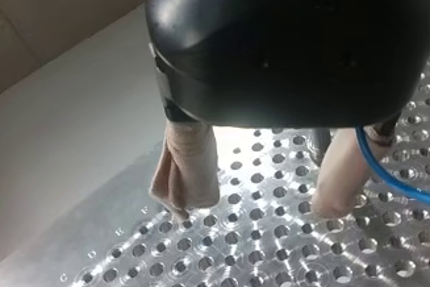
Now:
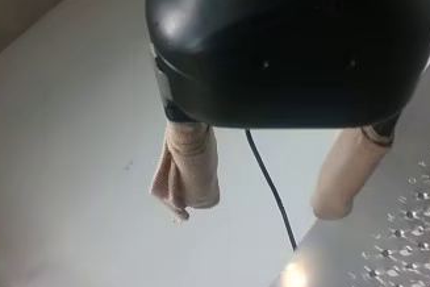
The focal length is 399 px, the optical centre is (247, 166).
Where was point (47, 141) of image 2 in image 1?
[58, 145]
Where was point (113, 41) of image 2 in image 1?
[138, 64]
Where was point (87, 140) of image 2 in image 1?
[94, 146]
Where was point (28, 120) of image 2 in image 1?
[45, 127]
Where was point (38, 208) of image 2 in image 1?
[34, 204]
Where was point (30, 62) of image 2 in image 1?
[61, 79]
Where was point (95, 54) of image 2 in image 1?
[119, 75]
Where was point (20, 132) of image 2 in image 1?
[36, 136]
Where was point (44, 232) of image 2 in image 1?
[33, 227]
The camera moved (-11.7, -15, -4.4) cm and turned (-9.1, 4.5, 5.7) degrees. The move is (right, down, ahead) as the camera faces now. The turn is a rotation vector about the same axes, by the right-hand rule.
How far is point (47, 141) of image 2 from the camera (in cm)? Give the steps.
In image 1: (58, 145)
Lens distortion: small
Without the rotation = (58, 145) rotated by (9.1, -4.5, -5.7) degrees = (10, 100)
Parallax in y = 100 - 141 = -41 px
Pixels from centre = 100 - 166 = -66 px
Depth = (focal length * move down - pixels from centre * move ahead) / parallax = (399 * (-15) - (-66) * (-4.4)) / (-41) = (-5985 - 290.4) / (-41) = -6275.4 / (-41) = 153.1 cm
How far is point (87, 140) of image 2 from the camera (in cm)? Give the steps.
In image 1: (94, 146)
Lens distortion: small
Without the rotation = (94, 146) rotated by (9.1, -4.5, -5.7) degrees = (49, 98)
Parallax in y = 98 - 140 = -42 px
Pixels from centre = 98 - 166 = -68 px
Depth = (focal length * move down - pixels from centre * move ahead) / parallax = (399 * (-15) - (-68) * (-4.4)) / (-42) = (-5985 - 299.2) / (-42) = -6284.2 / (-42) = 149.6 cm
